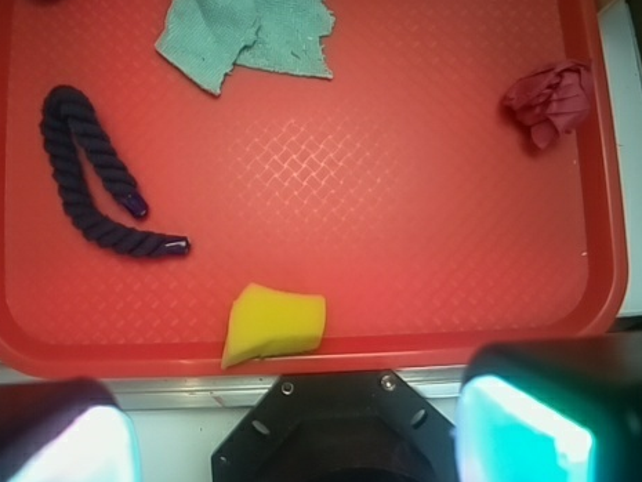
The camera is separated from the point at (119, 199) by 28cm.
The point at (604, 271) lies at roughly 29cm from the camera.
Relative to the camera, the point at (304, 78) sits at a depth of 30cm.
